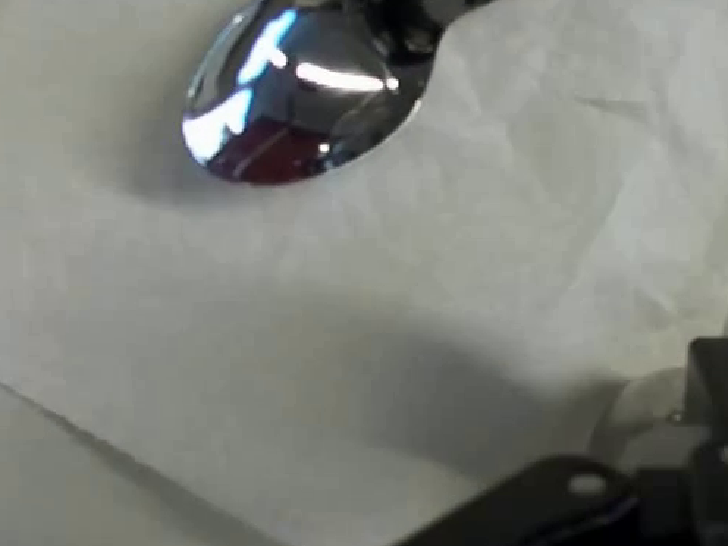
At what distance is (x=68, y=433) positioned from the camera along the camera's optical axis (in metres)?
0.222

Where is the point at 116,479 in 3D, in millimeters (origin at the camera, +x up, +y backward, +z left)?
(-42, -226, 49)

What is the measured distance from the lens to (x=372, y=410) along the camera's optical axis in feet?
0.764

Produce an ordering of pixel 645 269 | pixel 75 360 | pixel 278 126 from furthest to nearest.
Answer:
pixel 645 269, pixel 75 360, pixel 278 126

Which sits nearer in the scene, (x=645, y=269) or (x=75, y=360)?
(x=75, y=360)

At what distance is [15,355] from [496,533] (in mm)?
131

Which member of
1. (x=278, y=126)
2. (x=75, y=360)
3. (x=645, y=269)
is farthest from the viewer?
(x=645, y=269)

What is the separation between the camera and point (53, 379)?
217 mm

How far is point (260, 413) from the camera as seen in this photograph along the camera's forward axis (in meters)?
0.227

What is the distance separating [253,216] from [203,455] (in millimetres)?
51

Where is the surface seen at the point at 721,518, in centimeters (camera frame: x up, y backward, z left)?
(-2.5, -10.5, -3.6)

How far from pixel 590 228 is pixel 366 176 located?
0.168 feet

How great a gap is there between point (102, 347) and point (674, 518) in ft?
0.429

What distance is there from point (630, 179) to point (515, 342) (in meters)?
0.044

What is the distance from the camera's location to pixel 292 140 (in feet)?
0.625

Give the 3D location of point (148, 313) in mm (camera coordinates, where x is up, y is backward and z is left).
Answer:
(-8, -217, 41)

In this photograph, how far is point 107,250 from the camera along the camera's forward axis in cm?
21.3

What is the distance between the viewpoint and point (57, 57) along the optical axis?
20.1cm

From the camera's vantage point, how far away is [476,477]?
0.243 metres

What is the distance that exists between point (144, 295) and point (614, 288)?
9.9 centimetres

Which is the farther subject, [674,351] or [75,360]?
[674,351]

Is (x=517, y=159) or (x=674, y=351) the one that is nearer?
(x=517, y=159)

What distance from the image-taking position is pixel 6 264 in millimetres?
209
